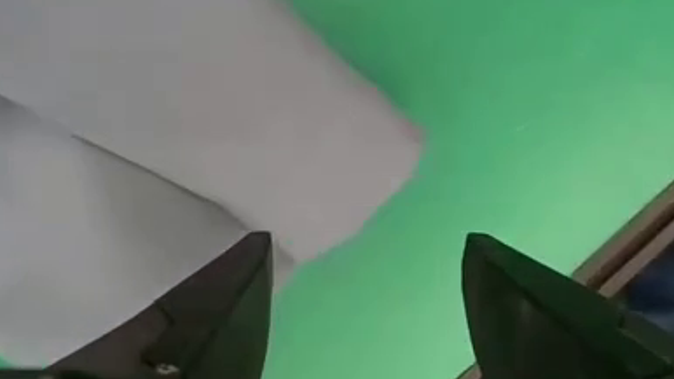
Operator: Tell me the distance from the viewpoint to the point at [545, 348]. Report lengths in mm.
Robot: 75 millimeters.
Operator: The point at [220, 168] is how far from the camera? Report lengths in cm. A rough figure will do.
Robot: 16 centimeters.
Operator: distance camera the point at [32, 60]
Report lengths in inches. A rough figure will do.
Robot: 5 inches.
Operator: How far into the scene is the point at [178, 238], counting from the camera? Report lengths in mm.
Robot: 170 millimeters.
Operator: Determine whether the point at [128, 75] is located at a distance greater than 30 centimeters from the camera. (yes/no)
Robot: No.
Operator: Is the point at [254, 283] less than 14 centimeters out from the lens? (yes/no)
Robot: Yes.
